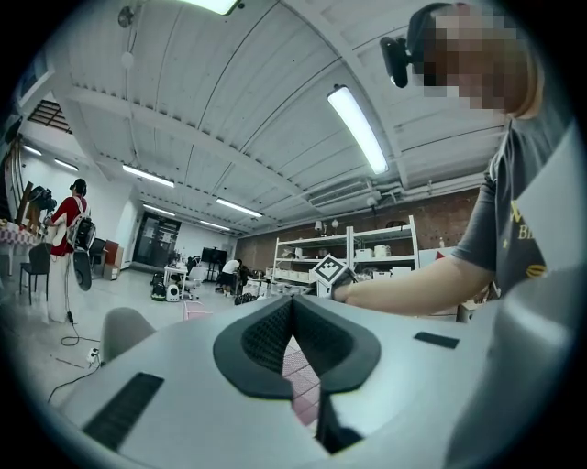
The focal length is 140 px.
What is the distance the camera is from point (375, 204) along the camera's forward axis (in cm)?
253.4

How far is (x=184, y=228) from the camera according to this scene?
5033 millimetres

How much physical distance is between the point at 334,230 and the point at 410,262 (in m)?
1.844

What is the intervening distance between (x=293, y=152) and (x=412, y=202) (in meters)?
2.453

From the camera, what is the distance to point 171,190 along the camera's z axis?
3285 mm

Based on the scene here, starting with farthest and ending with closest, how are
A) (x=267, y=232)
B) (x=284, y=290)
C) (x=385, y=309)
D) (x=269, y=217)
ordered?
1. (x=267, y=232)
2. (x=269, y=217)
3. (x=284, y=290)
4. (x=385, y=309)

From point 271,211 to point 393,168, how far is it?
3.421 meters

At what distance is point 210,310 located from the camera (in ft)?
8.871

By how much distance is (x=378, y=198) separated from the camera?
2.346 m

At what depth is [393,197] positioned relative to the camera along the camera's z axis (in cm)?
216.4

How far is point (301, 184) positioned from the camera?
2851 mm

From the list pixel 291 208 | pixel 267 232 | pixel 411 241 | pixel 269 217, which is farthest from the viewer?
pixel 267 232

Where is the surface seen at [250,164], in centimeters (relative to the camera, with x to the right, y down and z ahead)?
(-73.1, -113.4, 216.9)

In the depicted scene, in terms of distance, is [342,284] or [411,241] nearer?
[342,284]

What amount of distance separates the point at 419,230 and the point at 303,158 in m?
2.455

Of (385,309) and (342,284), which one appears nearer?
(385,309)

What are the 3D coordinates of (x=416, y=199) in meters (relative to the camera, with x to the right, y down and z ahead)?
(2.395, -0.621, 2.152)

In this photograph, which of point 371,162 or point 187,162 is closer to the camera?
point 371,162

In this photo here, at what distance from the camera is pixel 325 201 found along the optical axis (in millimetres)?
2855

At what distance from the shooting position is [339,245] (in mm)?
3080

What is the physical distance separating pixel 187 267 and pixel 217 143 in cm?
418.4

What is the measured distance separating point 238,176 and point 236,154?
0.764 m

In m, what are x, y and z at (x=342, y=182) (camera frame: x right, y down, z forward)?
(0.967, -0.964, 2.599)
